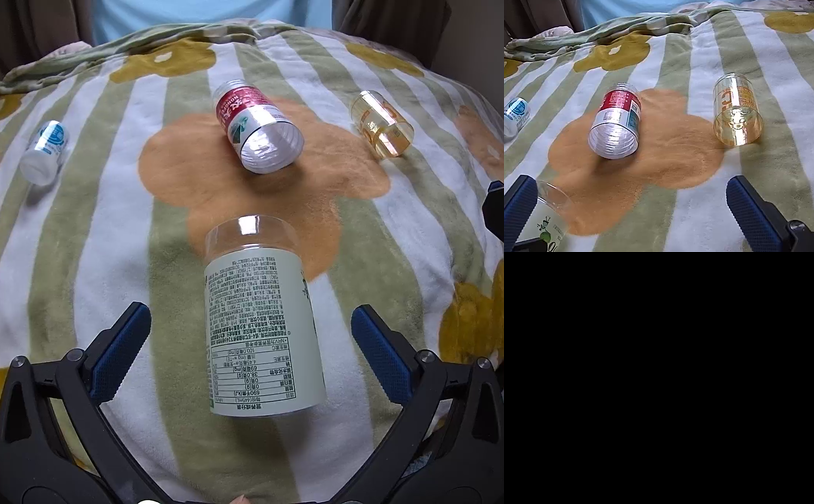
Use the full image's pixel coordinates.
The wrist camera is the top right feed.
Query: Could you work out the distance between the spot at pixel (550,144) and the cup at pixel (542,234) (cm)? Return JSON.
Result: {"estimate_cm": 22.0}
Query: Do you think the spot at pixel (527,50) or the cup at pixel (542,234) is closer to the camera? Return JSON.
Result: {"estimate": "cup at pixel (542,234)"}
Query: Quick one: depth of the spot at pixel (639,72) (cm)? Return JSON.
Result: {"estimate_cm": 50.6}
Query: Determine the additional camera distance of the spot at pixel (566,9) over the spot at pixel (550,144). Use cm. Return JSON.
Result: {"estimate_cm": 65.2}
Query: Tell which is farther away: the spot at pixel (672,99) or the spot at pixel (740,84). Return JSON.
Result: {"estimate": "spot at pixel (672,99)"}
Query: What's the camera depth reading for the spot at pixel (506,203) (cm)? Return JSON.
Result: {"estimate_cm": 7.5}
